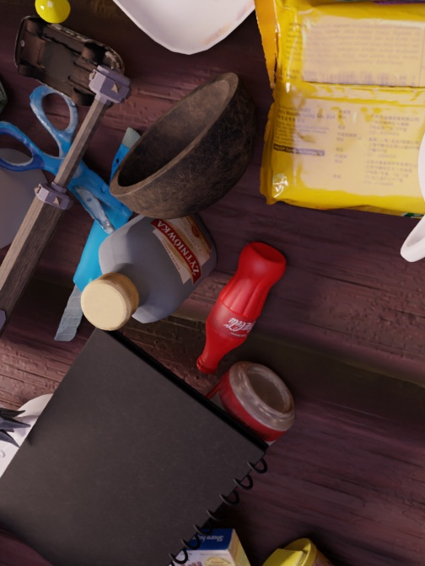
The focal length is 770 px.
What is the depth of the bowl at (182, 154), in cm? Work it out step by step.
Endpoints: (248, 92), (131, 209)
Actual size ≈ 12.0 cm
Size in pixels = √((248 - 131)² + (209 - 92)²) = 165 px
Distance from the camera = focal length · actual size / size in pixels = 770 · 12.0 / 165 = 56.0 cm
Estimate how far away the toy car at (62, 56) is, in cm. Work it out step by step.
Endpoints: (20, 22), (123, 72)
Actual size ≈ 8.9 cm
Size in pixels = √((123 - 20)² + (72 - 22)²) = 114 px
Distance from the camera = focal length · actual size / size in pixels = 770 · 8.9 / 114 = 60.1 cm
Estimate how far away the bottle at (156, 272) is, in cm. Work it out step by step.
Endpoints: (197, 217), (91, 323)
Actual size ≈ 11.0 cm
Size in pixels = √((197 - 91)² + (323 - 217)²) = 150 px
Distance from the camera = focal length · actual size / size in pixels = 770 · 11.0 / 150 = 56.5 cm
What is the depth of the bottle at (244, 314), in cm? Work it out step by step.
Endpoints: (271, 245), (204, 373)
Actual size ≈ 11.6 cm
Size in pixels = √((271 - 204)² + (373 - 245)²) = 144 px
Distance from the camera = focal length · actual size / size in pixels = 770 · 11.6 / 144 = 62.0 cm
